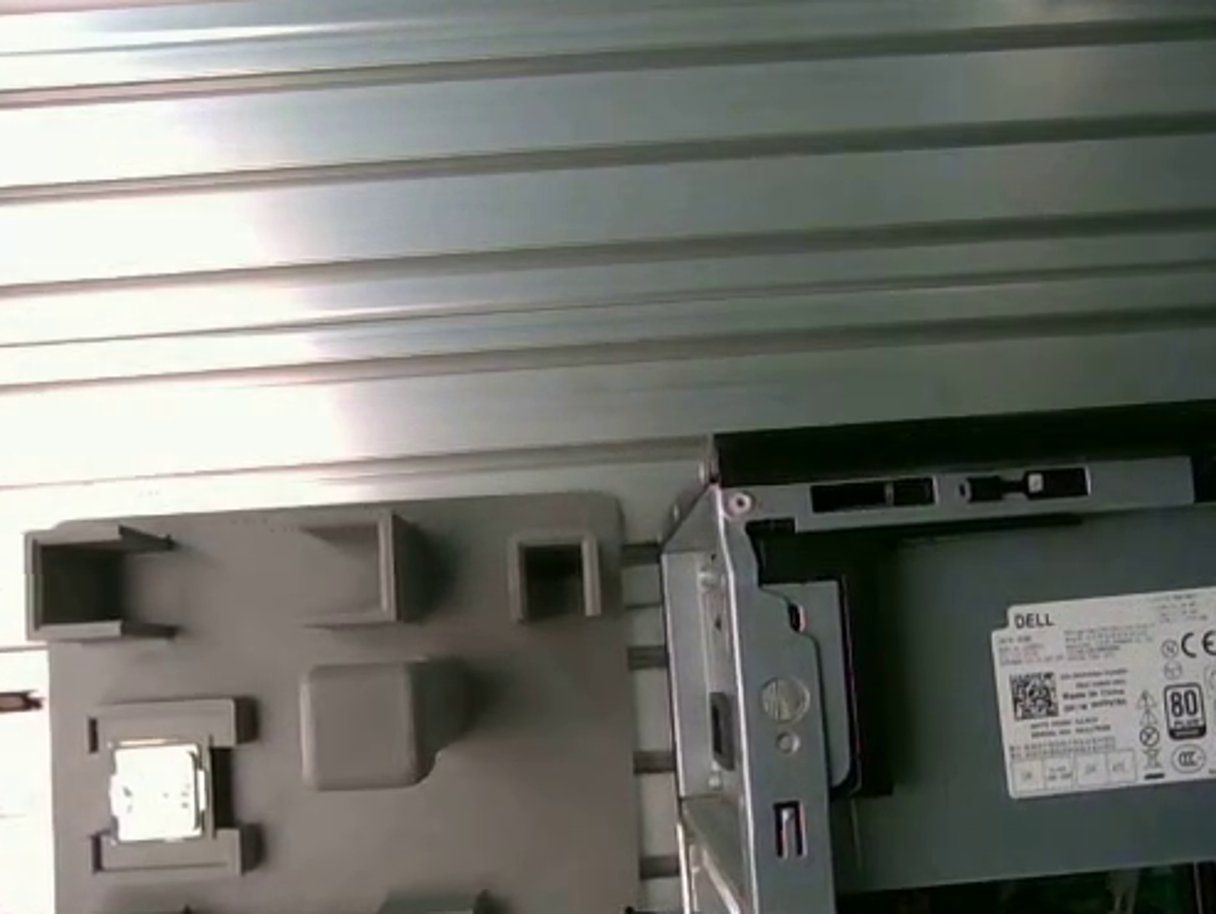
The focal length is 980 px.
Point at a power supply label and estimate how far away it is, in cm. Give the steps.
Location: (1180, 686)
Endpoints: (1158, 594), (1176, 781)
Span in pixels = √((1176 - 1158)² + (781 - 594)²) = 188 px
True span ≈ 4.2 cm
Distance = focal length · true span / span in pixels = 980 · 4.2 / 188 = 21.9 cm
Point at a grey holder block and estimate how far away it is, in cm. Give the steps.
Location: (380, 723)
Endpoints: (382, 664), (387, 788)
Span in pixels = √((387 - 382)² + (788 - 664)²) = 124 px
True span ≈ 2.9 cm
Distance = focal length · true span / span in pixels = 980 · 2.9 / 124 = 22.9 cm
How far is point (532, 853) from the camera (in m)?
0.364
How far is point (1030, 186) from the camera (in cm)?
38.8
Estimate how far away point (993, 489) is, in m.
0.209
